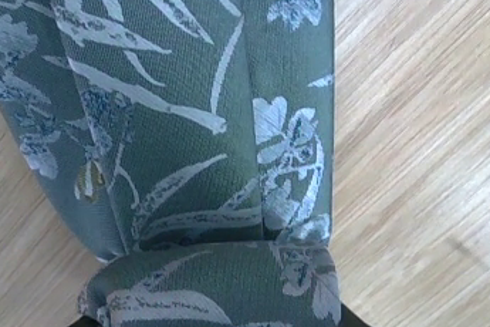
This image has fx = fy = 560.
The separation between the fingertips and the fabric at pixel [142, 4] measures 75mm.
